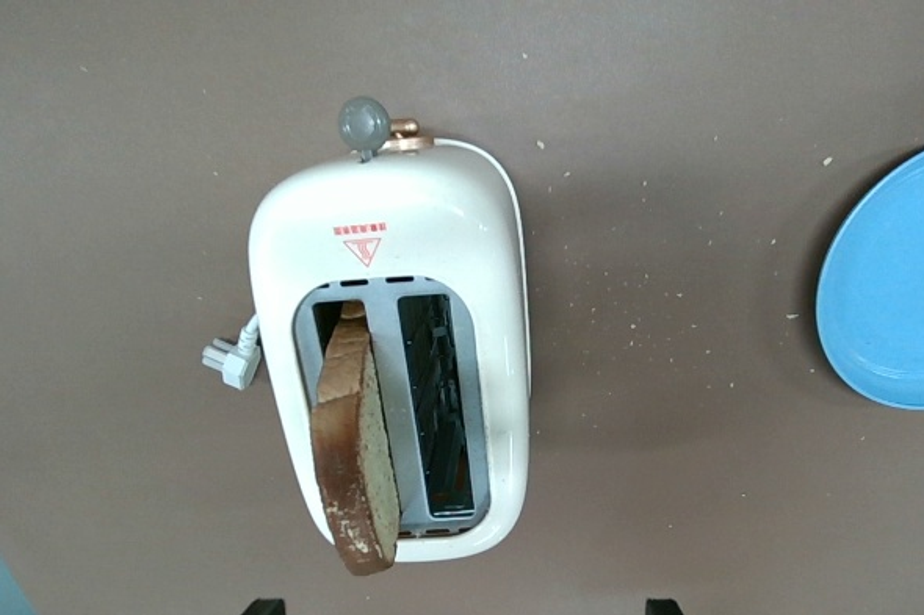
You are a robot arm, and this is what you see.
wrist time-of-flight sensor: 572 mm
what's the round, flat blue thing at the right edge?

it looks like a blue plate, partly out of view.

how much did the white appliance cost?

i can't tell its price from a photo.

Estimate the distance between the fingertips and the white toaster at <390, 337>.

167mm

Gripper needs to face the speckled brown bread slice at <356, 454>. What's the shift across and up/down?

left: 51mm; up: 25mm

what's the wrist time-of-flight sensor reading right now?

572 mm

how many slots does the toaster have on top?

two slots

